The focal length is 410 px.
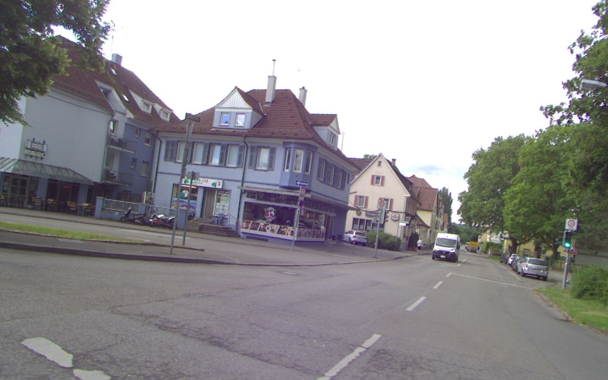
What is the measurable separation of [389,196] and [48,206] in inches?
1336

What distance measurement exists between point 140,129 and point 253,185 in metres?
15.7

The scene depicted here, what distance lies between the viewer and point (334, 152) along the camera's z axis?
3341 cm

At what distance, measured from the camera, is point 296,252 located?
2481cm

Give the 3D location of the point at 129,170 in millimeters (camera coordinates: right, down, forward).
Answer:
(-16099, -1644, 38810)

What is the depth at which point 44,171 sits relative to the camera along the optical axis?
103 feet

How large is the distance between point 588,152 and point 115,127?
3536 cm

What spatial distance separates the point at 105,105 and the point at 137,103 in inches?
218

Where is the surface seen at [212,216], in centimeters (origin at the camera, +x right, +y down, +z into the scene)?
(-727, 202, 3310)

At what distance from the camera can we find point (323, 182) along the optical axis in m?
32.3

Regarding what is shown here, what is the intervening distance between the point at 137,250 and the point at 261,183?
17.7 m

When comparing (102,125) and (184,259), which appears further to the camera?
(102,125)

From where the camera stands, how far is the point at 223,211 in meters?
31.5

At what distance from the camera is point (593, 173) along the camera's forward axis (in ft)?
63.4

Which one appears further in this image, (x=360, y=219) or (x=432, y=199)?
(x=432, y=199)

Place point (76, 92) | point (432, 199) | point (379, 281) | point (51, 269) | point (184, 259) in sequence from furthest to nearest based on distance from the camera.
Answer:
1. point (432, 199)
2. point (76, 92)
3. point (379, 281)
4. point (184, 259)
5. point (51, 269)

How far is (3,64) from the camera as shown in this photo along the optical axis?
1348 centimetres

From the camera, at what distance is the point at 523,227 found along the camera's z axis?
51624 mm

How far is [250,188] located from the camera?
100ft

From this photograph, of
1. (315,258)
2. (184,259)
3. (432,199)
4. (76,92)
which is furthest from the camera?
(432,199)

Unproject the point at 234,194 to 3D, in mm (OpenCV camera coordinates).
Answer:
(-5200, 325, 31034)

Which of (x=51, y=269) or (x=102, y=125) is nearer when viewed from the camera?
(x=51, y=269)

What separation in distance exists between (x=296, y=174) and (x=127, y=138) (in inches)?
725
